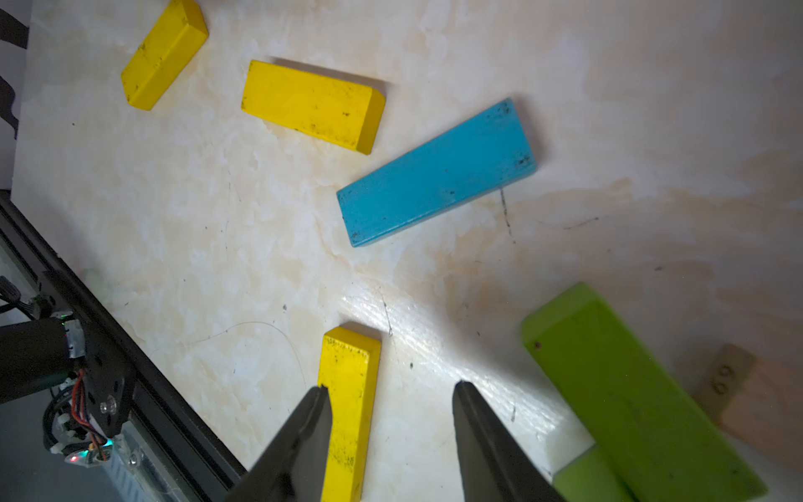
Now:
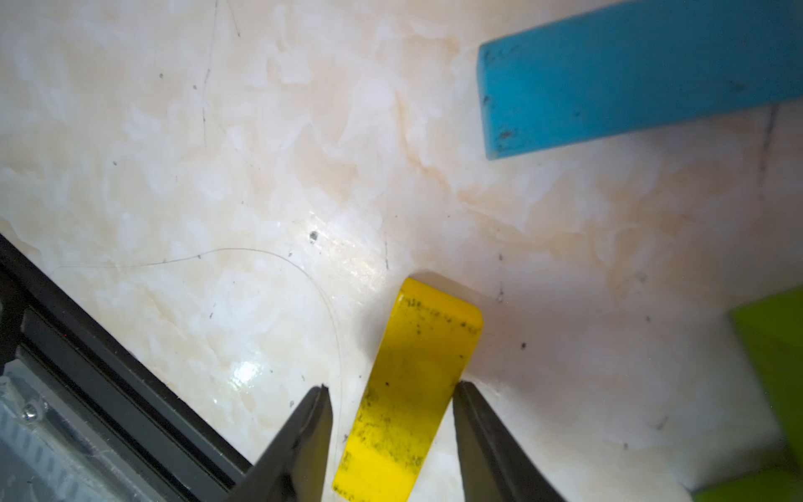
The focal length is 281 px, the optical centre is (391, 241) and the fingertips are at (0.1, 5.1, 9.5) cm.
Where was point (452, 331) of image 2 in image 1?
[354, 357]
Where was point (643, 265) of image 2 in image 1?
[464, 296]
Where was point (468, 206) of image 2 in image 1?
[361, 275]
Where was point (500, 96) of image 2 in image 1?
[348, 216]
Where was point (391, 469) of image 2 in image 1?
[338, 471]
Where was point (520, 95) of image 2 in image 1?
[357, 213]
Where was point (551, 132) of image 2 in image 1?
[374, 229]
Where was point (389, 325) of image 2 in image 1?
[322, 359]
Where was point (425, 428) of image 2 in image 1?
[352, 432]
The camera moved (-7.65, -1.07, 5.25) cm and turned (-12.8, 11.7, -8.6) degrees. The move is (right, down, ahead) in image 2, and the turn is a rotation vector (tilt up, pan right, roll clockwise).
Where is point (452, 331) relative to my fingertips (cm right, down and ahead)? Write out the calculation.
Same point in image 1: (354, 357)
Lens distortion: small
With the camera's turn undone = (354, 357) rotated by (12.8, -11.7, 8.6) degrees = (285, 282)
Shift in x = 285 - 452 = -167 px
Pixels from centre = 285 - 391 = -106 px
Depth = (focal length · move right - pixels from centre · move ahead) / shift = (281 · (-7.65) - (-106) · 5.25) / (-167) = (-2149.65 - (-556.5)) / (-167) = -1593.15 / (-167) = 9.5 cm
Right of the camera ≈ 2.1 cm
Down from the camera ≈ 2.9 cm
Offset = (right, down, depth) - fingertips = (2.1, 2.9, 9.5) - (0.1, 5.1, 9.5) = (2.0, -2.2, 0.0) cm
Between the fingers? no
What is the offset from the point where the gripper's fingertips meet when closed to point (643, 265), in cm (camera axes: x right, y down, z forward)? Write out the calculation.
Same point in image 1: (464, 296)
Lens distortion: small
With the camera's turn undone = (464, 296) rotated by (12.8, -11.7, 8.6) degrees = (400, 237)
Shift in x = 400 - 643 = -243 px
Pixels from centre = 400 - 391 = 9 px
Depth = (focal length · move right - pixels from centre · move ahead) / shift = (281 · (-7.65) - 9 · 5.25) / (-243) = (-2149.65 - 47.25) / (-243) = -2196.9 / (-243) = 9.0 cm
Right of the camera = (x - centre x) · depth / focal length = (643 - 391) · 9.0 / 281 = 8.1 cm
Down from the camera = (y - centre y) · depth / focal length = (265 - 241) · 9.0 / 281 = 0.8 cm
Offset = (right, down, depth) - fingertips = (8.1, 0.8, 9.0) - (0.1, 5.1, 9.5) = (8.0, -4.3, -0.5) cm
Between the fingers? no
